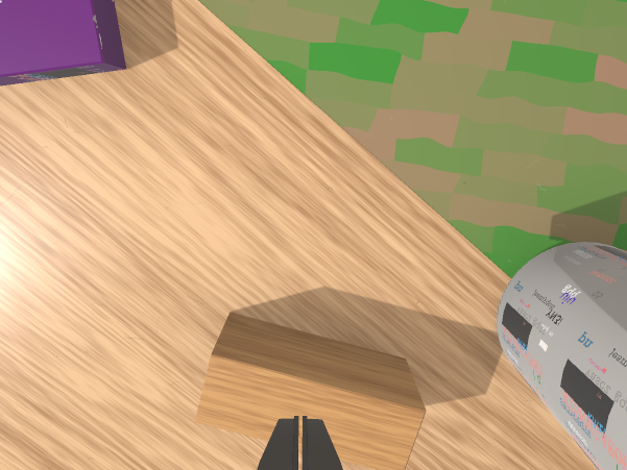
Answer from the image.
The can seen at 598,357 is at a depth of 15.5 cm.
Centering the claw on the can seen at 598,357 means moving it 9.5 cm to the right and 1.0 cm up.
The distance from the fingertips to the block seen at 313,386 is 6.4 cm.
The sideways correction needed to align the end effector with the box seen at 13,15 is 11.4 cm to the left.
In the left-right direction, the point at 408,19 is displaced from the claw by 4.6 cm to the right.
